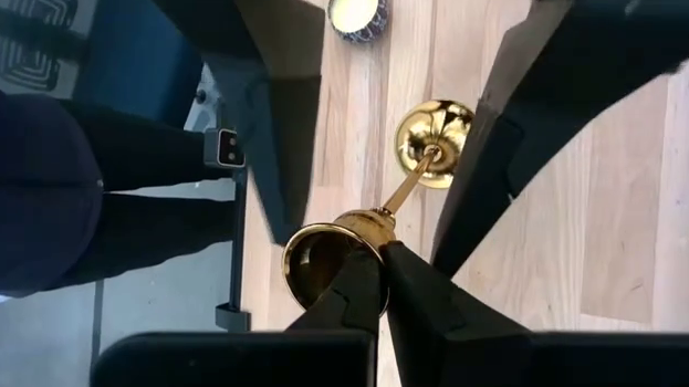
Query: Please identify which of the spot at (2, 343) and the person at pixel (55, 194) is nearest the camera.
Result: The person at pixel (55, 194).
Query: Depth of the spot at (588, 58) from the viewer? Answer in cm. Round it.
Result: 6 centimetres.
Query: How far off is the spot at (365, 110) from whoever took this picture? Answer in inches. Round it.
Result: 16 inches.
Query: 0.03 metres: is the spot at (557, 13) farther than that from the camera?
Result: Yes.
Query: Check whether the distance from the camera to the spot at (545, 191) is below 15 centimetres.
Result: No.
